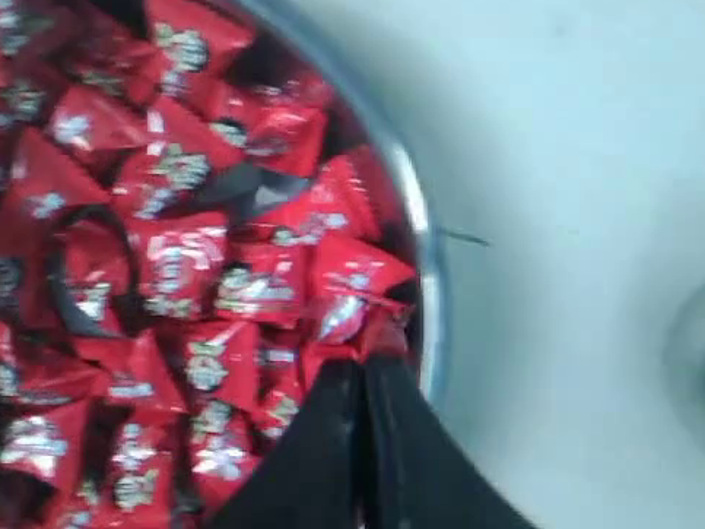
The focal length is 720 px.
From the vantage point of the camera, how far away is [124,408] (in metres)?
0.228

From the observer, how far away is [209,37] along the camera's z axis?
0.645 feet

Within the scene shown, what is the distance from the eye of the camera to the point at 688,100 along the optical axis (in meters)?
0.239

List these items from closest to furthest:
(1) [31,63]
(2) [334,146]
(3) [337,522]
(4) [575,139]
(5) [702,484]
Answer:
(3) [337,522], (1) [31,63], (2) [334,146], (4) [575,139], (5) [702,484]

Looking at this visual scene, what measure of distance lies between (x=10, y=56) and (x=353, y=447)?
146 mm

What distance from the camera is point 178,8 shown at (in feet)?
0.634

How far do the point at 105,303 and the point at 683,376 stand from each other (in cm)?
19.9

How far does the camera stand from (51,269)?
0.722 ft

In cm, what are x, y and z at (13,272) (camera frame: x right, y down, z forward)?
(-9.7, 0.2, 21.0)

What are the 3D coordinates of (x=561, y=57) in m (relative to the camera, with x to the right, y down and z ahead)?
(0.069, -0.068, 0.232)

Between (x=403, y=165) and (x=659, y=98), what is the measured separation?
101 millimetres

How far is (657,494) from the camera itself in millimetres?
270

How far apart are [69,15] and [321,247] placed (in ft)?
0.306

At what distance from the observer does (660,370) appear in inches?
10.21

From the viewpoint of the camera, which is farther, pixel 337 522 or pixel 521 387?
pixel 521 387

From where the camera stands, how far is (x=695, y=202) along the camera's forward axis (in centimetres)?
24.6

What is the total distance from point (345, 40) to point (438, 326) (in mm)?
95

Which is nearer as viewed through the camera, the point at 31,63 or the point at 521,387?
the point at 31,63

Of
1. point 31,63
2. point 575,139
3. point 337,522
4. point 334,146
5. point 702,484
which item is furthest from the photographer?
point 702,484

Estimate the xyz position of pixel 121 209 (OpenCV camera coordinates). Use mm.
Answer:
(-68, -16, 214)

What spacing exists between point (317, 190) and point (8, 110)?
89 millimetres

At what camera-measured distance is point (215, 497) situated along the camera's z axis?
229 millimetres

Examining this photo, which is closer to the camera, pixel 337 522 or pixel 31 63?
pixel 337 522
